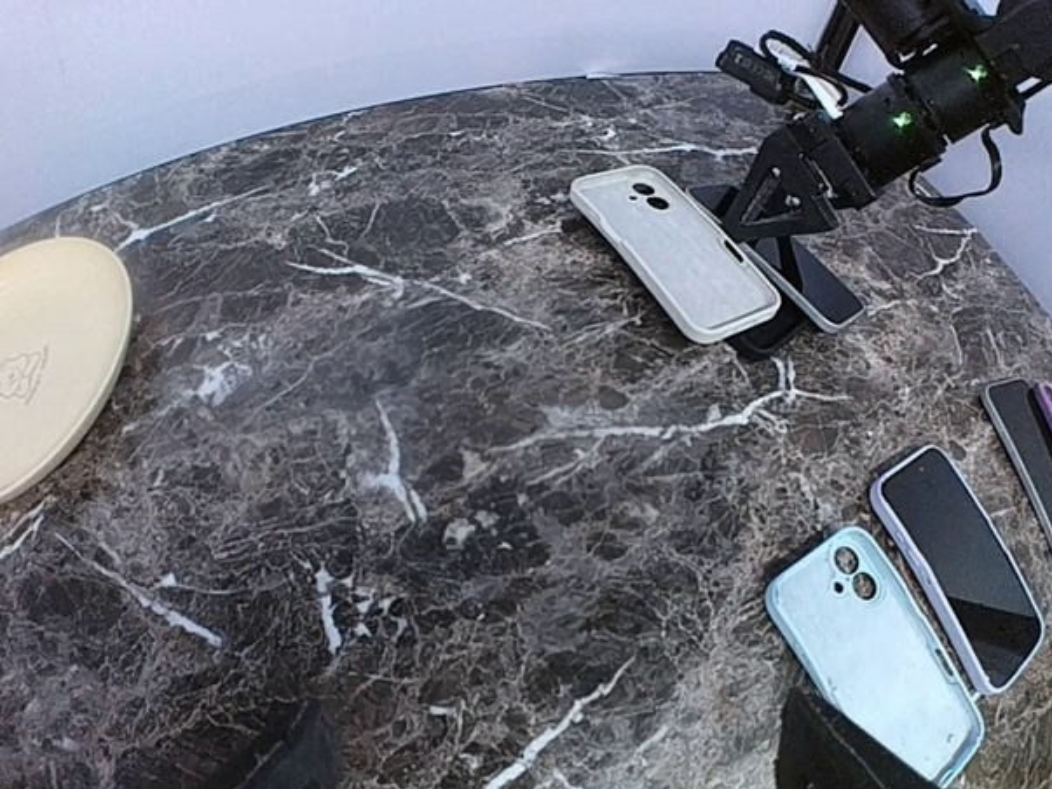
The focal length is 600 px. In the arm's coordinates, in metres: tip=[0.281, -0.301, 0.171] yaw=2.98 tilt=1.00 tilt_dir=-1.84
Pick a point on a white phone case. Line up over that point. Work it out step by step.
White phone case: pixel (710, 288)
Spot straight below the gripper: (496, 754)
Gap right in the picture ≈ 0.121 m
Gap up in the picture ≈ 0.251 m
Picture right, in the arm's axes = (cos(yaw), sin(yaw)) = (cos(2.98), sin(2.98)) = (-0.987, 0.161)
Picture up, in the arm's axes = (-sin(yaw), cos(yaw)) = (-0.161, -0.987)
Move = gap right × picture right + gap up × picture up = 0.121 × (-0.987, 0.161) + 0.251 × (-0.161, -0.987) = (-0.160, -0.228) m
Target = tip + move = (0.281, -0.301) + (-0.160, -0.228) = (0.121, -0.529) m
Length of the move = √((-0.160)² + (-0.228)²) = 0.279 m
Lined up to begin with (within 0.02 m)? 0.279 ≥ 0.02, so no
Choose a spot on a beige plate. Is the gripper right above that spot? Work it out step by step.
Beige plate: pixel (63, 287)
Spot straight below the gripper: (496, 754)
Gap right in the picture ≈ -0.300 m
Gap up in the picture ≈ 0.235 m
Picture right, in the arm's axes = (cos(yaw), sin(yaw)) = (cos(2.98), sin(2.98)) = (-0.987, 0.161)
Picture up, in the arm's axes = (-sin(yaw), cos(yaw)) = (-0.161, -0.987)
Move = gap right × picture right + gap up × picture up = -0.300 × (-0.987, 0.161) + 0.235 × (-0.161, -0.987) = (0.258, -0.280) m
Target = tip + move = (0.281, -0.301) + (0.258, -0.280) = (0.539, -0.581) m
Length of the move = √(0.258² + (-0.280)²) = 0.381 m
Lined up (within 0.02 m)? 0.381 ≥ 0.02, so no
